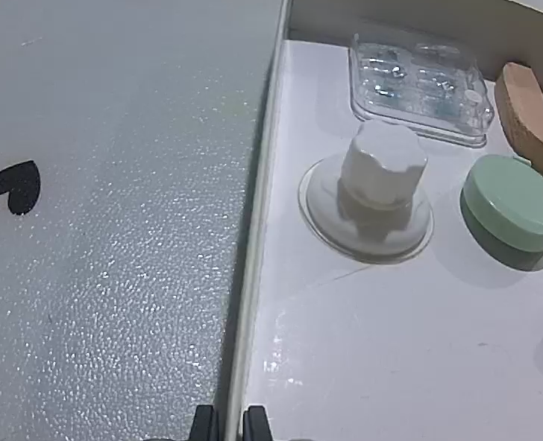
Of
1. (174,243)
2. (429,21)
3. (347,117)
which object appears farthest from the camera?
(429,21)

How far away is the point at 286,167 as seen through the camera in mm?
235

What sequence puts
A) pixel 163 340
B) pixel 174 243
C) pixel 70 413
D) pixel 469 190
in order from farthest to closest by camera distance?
pixel 469 190
pixel 174 243
pixel 163 340
pixel 70 413

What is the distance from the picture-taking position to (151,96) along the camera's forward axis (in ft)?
0.84

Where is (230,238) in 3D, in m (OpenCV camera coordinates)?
(-0.015, 0.007, 0.209)

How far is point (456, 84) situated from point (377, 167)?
124 millimetres

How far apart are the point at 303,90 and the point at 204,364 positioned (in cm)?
15.1

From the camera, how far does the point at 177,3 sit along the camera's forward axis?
31.3cm

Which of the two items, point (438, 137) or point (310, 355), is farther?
point (438, 137)

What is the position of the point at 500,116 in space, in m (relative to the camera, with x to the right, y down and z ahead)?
(0.125, -0.059, 0.282)

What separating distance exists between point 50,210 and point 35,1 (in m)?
0.17

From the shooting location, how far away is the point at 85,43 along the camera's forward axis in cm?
27.7

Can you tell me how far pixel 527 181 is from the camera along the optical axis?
23.4 centimetres

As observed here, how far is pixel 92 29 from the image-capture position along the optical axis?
0.942 feet

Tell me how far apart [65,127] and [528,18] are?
256mm

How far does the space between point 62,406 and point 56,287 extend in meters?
0.04

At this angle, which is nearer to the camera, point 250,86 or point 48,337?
point 48,337

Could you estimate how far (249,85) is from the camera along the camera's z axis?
269 millimetres

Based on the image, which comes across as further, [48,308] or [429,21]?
[429,21]

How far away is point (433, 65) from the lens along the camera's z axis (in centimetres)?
29.1

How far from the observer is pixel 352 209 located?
0.683 feet

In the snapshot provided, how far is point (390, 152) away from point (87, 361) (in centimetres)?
12.8

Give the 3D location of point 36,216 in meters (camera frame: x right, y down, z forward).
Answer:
(-0.091, -0.003, 0.204)
